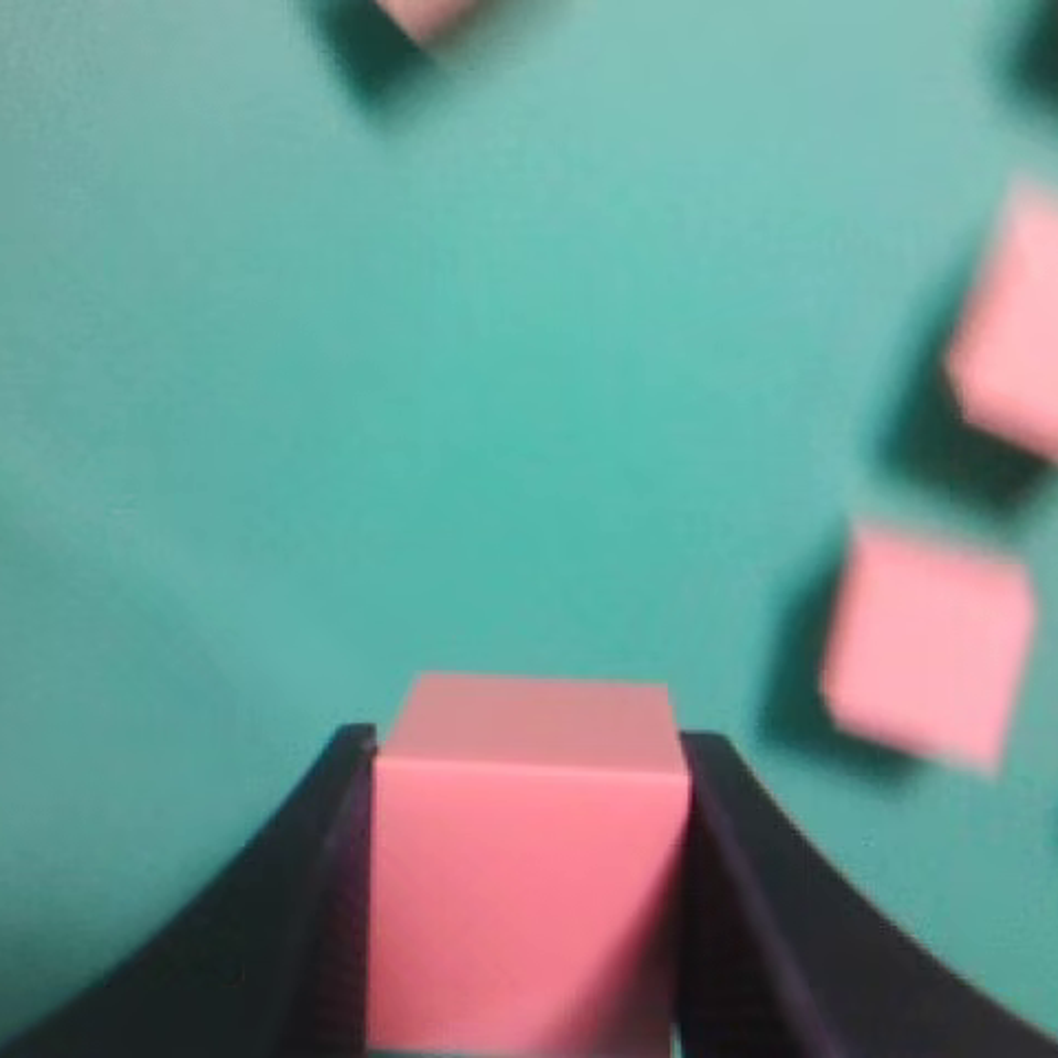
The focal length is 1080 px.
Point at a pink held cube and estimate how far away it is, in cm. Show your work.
Location: (523, 873)
Edges: (371, 860), (670, 874)
Apparent size = sqrt((670 - 371)^2 + (874 - 860)^2) = 299 px
Real size ≈ 2.8 cm
Distance = focal length * real size / apparent size = 1080 * 2.8 / 299 = 10.1 cm
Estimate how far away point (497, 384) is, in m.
0.229
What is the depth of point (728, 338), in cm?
21.5
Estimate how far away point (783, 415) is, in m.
0.215
